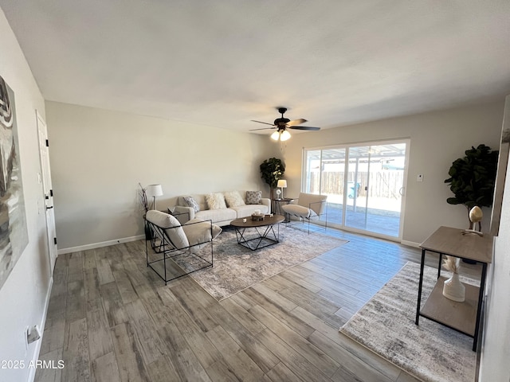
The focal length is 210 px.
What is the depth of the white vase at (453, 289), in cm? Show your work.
Edges: (453, 273), (454, 301)
Physical span ≈ 27.6 cm
Span in pixels = √((454 − 453)² + (301 − 273)²) = 28 px
Distance from the camera = focal length × physical span ÷ span in pixels = 210 × 27.6 ÷ 28 = 207.0 cm
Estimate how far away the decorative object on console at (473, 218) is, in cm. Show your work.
Edges: (475, 206), (475, 234)
Physical span ≈ 29.1 cm
Span in pixels = 234 − 206 = 28 px
Distance from the camera = focal length × physical span ÷ span in pixels = 210 × 29.1 ÷ 28 = 218.2 cm
